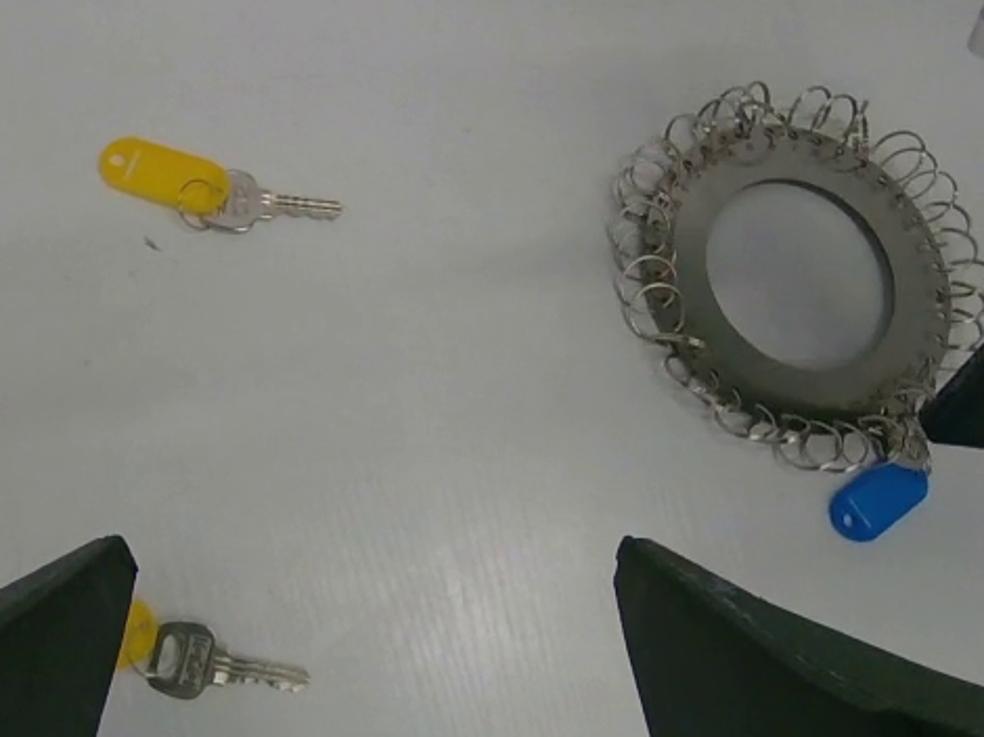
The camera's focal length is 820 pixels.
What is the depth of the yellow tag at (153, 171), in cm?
30.4
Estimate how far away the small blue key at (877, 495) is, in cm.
32.2
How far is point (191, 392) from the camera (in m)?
0.292
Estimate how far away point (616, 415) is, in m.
0.316
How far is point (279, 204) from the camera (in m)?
0.310
